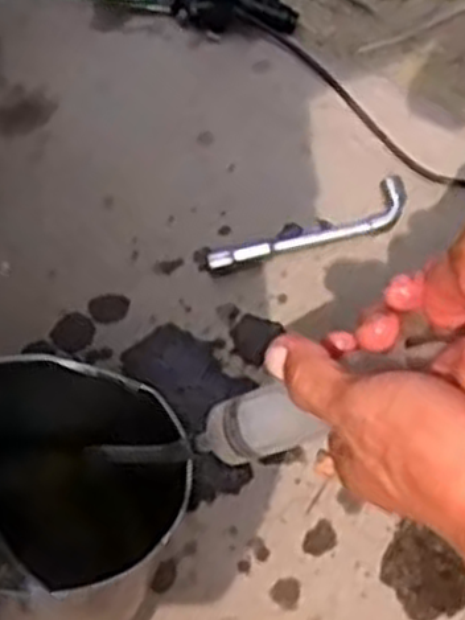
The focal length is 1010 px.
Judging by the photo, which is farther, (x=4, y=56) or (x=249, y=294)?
(x=4, y=56)

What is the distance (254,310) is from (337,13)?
0.847 feet

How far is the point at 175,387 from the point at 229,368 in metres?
0.035

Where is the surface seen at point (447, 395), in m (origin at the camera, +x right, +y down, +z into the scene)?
(0.078, 0.031, 0.364)

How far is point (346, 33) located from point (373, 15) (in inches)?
1.11

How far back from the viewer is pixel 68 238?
2.162ft

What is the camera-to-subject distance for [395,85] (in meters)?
0.686

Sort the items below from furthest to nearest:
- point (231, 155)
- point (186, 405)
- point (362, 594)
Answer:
point (231, 155) > point (186, 405) > point (362, 594)

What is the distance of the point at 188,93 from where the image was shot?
709mm

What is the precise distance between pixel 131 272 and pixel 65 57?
19.0cm

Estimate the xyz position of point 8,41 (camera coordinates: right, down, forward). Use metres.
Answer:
(-0.164, -0.197, 0.741)

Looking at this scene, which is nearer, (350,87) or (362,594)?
(362,594)

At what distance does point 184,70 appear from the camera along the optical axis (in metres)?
0.717

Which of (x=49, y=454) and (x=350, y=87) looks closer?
(x=49, y=454)

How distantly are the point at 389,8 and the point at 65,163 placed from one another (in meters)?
0.270

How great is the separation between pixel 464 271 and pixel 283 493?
10.14 inches

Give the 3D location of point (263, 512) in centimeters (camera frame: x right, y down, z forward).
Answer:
(1.8, 11.5, 57.9)

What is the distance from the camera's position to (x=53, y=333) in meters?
0.633

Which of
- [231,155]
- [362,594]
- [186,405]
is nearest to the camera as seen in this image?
[362,594]

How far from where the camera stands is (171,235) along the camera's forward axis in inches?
26.17

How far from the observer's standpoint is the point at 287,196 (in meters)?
0.667

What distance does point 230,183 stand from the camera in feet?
2.219

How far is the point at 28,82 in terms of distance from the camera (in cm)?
72.7
